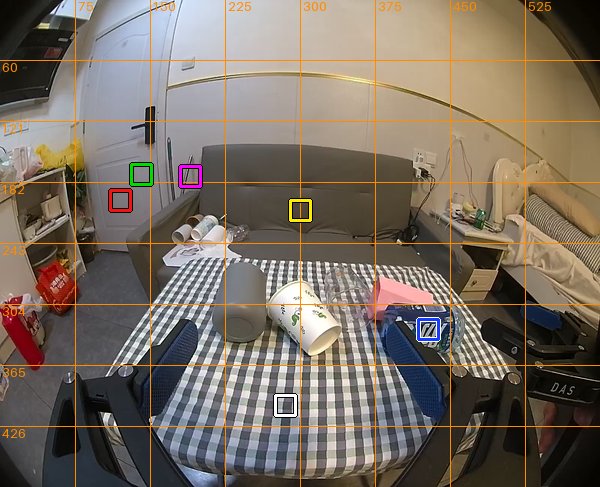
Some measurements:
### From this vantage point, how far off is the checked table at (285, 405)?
That's 21.0cm.

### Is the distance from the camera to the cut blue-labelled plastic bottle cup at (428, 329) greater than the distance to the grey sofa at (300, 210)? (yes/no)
no

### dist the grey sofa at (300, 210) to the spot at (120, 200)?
Best guess: 131.4cm.

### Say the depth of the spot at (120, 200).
I'd estimate 131.8cm.

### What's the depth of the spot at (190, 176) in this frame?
124.2cm from the camera.

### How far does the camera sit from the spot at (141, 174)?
The depth is 123.3cm.

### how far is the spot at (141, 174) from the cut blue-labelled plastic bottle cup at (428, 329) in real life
Just about 165.9cm.

